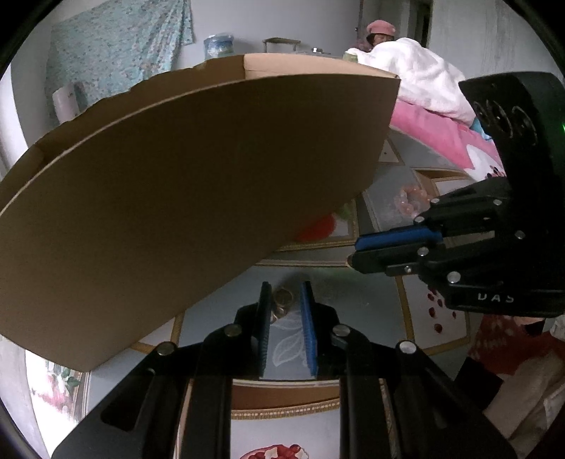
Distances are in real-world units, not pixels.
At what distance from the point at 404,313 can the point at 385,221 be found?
0.083 m

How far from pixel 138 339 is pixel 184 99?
0.133 metres

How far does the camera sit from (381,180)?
0.691ft

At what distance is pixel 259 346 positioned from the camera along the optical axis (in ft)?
0.238

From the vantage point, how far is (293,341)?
112mm

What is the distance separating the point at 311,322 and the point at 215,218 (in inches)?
2.36

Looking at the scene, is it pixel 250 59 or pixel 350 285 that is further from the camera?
pixel 250 59

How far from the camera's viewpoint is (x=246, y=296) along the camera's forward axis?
13.0 centimetres

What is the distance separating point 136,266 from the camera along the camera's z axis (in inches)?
2.92

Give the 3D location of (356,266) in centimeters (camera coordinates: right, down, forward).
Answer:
(4.8, 1.8, 13.4)

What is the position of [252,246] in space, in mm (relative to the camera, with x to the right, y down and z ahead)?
(-18, 5, 126)

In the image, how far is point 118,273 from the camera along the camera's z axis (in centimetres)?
6.8

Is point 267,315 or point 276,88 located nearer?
point 276,88

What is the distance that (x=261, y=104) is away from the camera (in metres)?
0.065

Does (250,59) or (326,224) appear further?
(250,59)

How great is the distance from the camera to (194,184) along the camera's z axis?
0.233ft

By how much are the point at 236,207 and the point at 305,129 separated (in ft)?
0.156
